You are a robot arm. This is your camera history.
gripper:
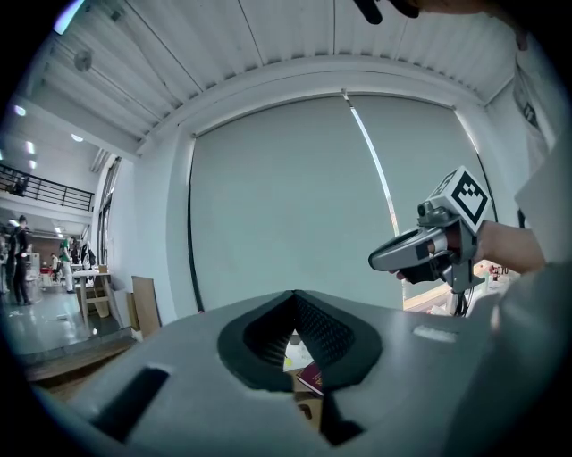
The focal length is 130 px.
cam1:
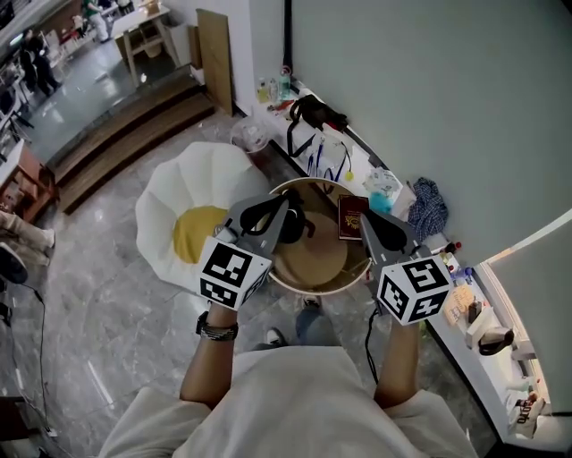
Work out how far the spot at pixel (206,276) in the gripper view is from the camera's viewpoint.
1092 mm
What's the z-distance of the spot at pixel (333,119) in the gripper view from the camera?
968 mm
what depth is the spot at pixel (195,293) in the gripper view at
1074 mm
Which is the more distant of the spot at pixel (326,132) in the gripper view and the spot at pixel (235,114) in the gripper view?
The spot at pixel (235,114) in the gripper view
